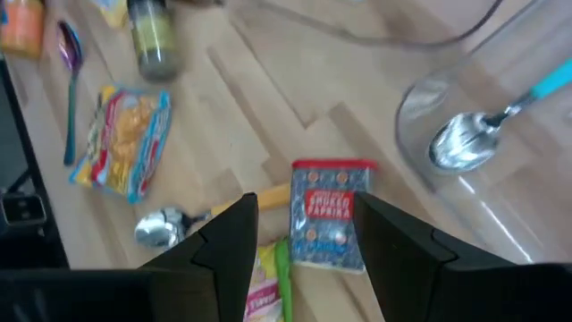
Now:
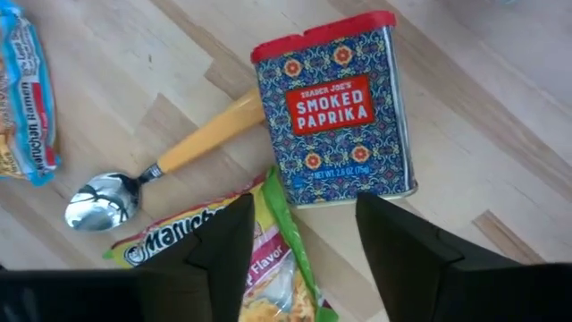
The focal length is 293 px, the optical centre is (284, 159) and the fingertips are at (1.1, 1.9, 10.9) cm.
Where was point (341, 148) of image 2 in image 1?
[330, 232]
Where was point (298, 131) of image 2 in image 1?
[307, 214]
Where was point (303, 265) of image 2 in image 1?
[287, 314]
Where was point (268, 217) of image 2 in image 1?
[272, 268]
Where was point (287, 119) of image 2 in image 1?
[302, 205]
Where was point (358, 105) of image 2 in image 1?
[345, 208]
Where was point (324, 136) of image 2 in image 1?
[322, 221]
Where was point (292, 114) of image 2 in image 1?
[306, 203]
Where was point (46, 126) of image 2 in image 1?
[150, 167]
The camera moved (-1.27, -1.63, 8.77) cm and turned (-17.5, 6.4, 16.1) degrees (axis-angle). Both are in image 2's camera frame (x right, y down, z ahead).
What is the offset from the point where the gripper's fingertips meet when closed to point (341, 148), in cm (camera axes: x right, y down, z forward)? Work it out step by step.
Same point in image 1: (330, 232)
Lens distortion: small
With the camera's turn undone = (330, 232) rotated by (17.5, -6.4, -16.1) degrees = (302, 131)
Disparity in x = 302 − 341 = -39 px
Pixels from centre = 302 − 284 = 18 px
Depth = (focal length × move right − pixels from centre × move ahead) / disparity = (293 × (-1.27) − 18 × 8.77) / (-39) = (-372.11 − 157.86) / (-39) = -529.97 / (-39) = 13.6 cm
Right of the camera = (x − centre x) × depth / focal length = (341 − 284) × 13.6 / 293 = 2.6 cm
Down from the camera = (y − centre y) × depth / focal length = (148 − 159) × 13.6 / 293 = -0.5 cm
Offset = (right, down, depth) − fingertips = (2.6, -0.5, 13.6) − (1.1, 1.9, 10.9) = (1.5, -2.4, 2.7) cm
Would the fingertips close on that exact spot? no
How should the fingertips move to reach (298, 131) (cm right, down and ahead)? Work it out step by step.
Same point in image 1: (307, 214)
Lens distortion: small
With the camera's turn undone = (307, 214) rotated by (17.5, -6.4, -16.1) degrees = (276, 121)
Disparity in x = 276 − 298 = -22 px
Pixels from centre = 276 − 284 = -8 px
Depth = (focal length × move right − pixels from centre × move ahead) / disparity = (293 × (-1.27) − (-8) × 8.77) / (-22) = (-372.11 − (-70.16)) / (-22) = -301.95 / (-22) = 13.7 cm
Right of the camera = (x − centre x) × depth / focal length = (298 − 284) × 13.7 / 293 = 0.7 cm
Down from the camera = (y − centre y) × depth / focal length = (131 − 159) × 13.7 / 293 = -1.3 cm
Offset = (right, down, depth) − fingertips = (0.7, -1.3, 13.7) − (1.1, 1.9, 10.9) = (-0.4, -3.2, 2.8) cm
Would the fingertips close on that exact spot? no
